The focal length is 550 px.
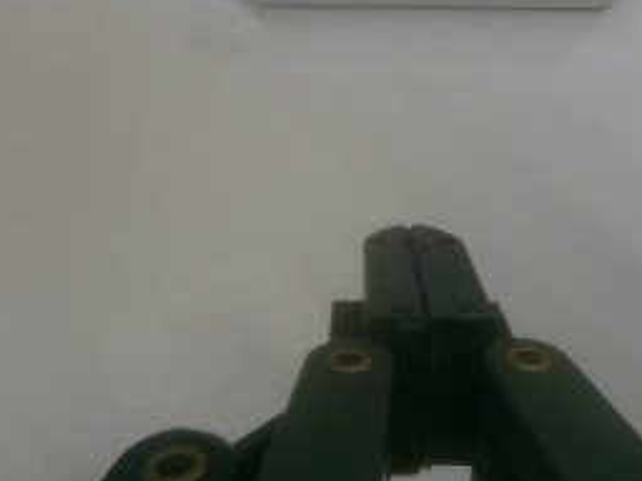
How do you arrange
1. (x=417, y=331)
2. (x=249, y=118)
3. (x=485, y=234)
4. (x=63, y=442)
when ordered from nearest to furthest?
(x=417, y=331) → (x=63, y=442) → (x=485, y=234) → (x=249, y=118)

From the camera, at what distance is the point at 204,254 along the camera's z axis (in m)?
0.20

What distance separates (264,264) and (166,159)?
2.32 inches

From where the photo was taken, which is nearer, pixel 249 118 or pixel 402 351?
pixel 402 351

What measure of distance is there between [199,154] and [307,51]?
65 millimetres

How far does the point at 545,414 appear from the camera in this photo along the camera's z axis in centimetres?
6.1

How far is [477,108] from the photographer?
0.707 ft

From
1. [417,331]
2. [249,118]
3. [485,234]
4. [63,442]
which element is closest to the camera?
[417,331]

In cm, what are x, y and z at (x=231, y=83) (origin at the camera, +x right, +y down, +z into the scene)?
(-3.6, -6.5, 22.7)

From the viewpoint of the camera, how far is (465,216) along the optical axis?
0.20 meters

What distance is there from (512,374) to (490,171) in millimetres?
147

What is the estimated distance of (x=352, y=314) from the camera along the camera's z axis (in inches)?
3.60

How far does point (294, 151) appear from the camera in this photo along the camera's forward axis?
0.21 metres

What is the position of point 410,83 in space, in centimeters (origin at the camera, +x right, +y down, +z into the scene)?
(3.7, -6.5, 22.2)

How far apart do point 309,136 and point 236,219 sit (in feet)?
0.14

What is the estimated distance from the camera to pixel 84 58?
0.773ft

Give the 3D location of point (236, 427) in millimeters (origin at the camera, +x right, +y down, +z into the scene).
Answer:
(-25, 57, 170)

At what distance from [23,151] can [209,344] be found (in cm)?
10.9

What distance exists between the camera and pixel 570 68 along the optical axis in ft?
0.73

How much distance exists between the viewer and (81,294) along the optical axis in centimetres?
19.1

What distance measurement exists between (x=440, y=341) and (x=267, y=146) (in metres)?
0.15

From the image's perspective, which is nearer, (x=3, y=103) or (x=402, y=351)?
(x=402, y=351)

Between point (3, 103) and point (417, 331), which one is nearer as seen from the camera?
point (417, 331)
